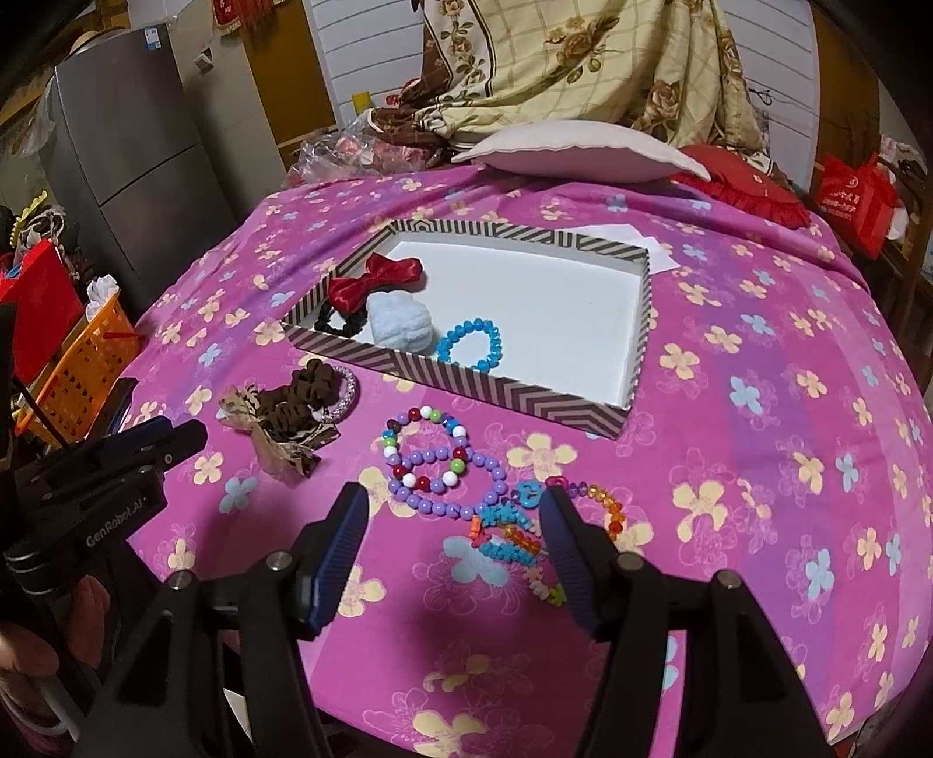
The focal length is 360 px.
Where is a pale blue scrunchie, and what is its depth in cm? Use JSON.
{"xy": [400, 322], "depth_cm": 27.9}
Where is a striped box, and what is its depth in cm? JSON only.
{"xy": [604, 419], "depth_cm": 21.8}
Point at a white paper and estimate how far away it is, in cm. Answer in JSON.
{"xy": [620, 232], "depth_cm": 40.8}
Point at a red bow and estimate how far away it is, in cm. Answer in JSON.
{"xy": [348, 293], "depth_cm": 35.7}
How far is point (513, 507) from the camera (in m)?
0.213
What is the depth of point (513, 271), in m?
0.373
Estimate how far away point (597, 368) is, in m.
0.272
